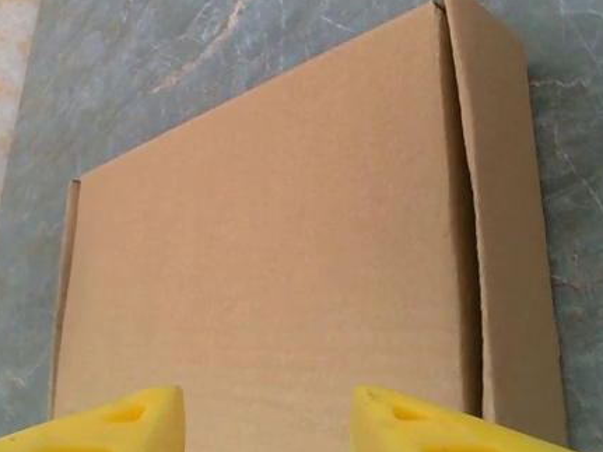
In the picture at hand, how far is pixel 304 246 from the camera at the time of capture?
0.20 m

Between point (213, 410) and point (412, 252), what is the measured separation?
107 mm

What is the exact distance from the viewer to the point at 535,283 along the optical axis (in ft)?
0.58

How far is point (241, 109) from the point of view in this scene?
238mm

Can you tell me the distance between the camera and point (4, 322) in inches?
22.36

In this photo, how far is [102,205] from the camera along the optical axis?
321 millimetres

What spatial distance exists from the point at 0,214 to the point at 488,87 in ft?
2.10

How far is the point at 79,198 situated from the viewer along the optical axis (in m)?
0.35

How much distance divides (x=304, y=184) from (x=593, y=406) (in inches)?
4.59

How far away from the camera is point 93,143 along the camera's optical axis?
0.48 meters

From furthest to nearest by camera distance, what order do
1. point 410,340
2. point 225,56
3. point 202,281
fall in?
1. point 225,56
2. point 202,281
3. point 410,340

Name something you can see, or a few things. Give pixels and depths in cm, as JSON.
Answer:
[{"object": "box", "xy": [274, 308], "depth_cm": 20.3}]

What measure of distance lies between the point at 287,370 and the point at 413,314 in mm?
55

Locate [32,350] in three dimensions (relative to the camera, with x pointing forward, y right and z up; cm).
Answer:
(50.0, -25.2, -11.7)

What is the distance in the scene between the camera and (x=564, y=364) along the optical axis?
0.18 meters

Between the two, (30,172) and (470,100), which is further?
(30,172)

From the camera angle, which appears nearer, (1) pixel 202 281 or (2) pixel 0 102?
(1) pixel 202 281

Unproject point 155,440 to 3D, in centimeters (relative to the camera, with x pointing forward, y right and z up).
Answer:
(7.4, -2.0, -2.9)
